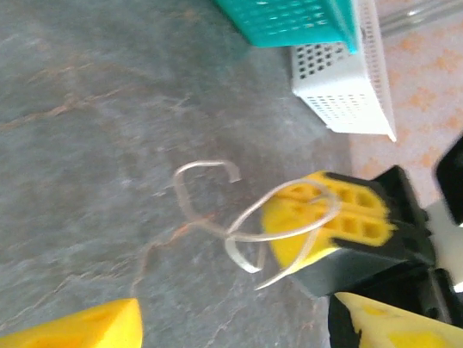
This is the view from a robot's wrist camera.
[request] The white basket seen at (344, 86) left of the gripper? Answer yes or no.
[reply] No
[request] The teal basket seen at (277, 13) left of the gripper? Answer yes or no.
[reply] No
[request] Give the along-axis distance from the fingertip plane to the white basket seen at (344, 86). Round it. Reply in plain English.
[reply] The forward distance from the fingertips along the gripper's axis to the white basket seen at (344, 86) is 36 cm.
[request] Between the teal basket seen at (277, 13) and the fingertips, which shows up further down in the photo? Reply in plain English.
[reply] The fingertips are further down in the photo.
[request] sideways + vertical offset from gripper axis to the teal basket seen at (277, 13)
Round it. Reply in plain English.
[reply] The in-plane displacement from the gripper axis to the teal basket seen at (277, 13) amounts to 4 cm right and 8 cm up.
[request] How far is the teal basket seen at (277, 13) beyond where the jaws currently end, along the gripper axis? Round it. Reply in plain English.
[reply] Projected onto the approach axis, the distance from the fingertips to the teal basket seen at (277, 13) comes to 29 cm.
